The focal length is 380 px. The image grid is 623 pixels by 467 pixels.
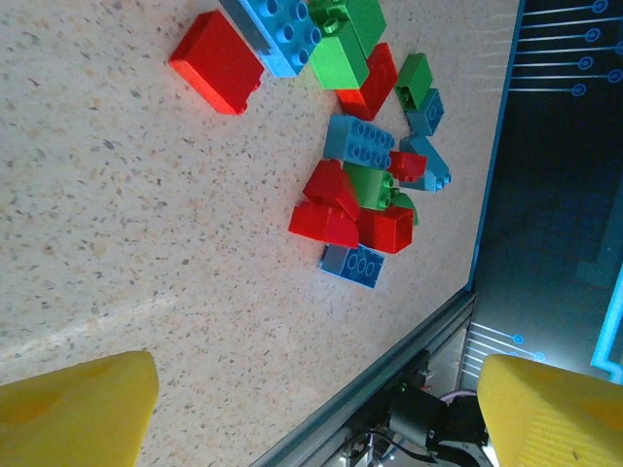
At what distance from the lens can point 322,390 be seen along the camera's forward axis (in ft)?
1.20

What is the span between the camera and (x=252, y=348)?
27.3 cm

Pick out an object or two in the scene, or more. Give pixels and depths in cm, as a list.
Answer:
- blue brick (282,29): 19.6 cm
- red brick (218,63): 18.3 cm

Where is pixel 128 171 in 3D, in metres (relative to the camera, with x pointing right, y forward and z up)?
(-0.086, 0.178, 0.029)

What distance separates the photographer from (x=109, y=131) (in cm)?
16.7

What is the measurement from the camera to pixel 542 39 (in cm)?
57.4

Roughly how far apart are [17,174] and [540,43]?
691mm

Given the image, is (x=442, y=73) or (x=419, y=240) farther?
(x=419, y=240)

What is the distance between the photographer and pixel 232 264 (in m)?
0.24

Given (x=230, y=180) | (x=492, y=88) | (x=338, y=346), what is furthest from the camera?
(x=492, y=88)

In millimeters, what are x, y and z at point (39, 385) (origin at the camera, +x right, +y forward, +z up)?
(-52, 72, -29)

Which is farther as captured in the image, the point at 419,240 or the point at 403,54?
the point at 419,240

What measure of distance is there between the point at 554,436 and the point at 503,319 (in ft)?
2.34

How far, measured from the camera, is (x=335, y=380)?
0.38 m

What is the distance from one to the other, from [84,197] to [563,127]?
0.66 meters

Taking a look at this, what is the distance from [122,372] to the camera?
0.259 feet

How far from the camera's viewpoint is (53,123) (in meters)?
0.15

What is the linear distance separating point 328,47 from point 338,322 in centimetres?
23.5
